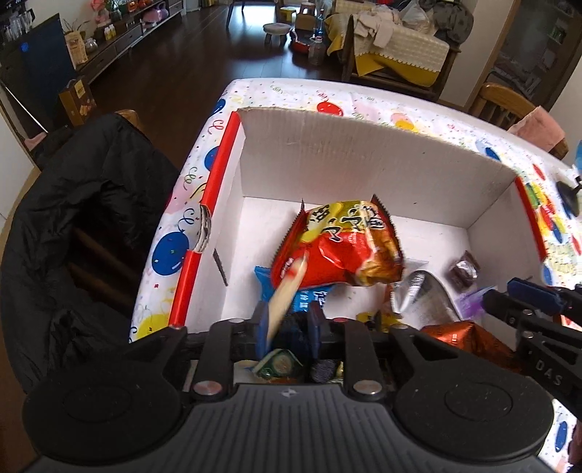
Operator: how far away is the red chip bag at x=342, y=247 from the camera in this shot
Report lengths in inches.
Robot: The depth is 7.4 inches.
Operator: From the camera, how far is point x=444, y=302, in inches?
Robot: Its depth is about 7.0 inches.
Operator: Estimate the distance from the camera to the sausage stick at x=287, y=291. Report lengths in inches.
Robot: It's 6.1 inches away.
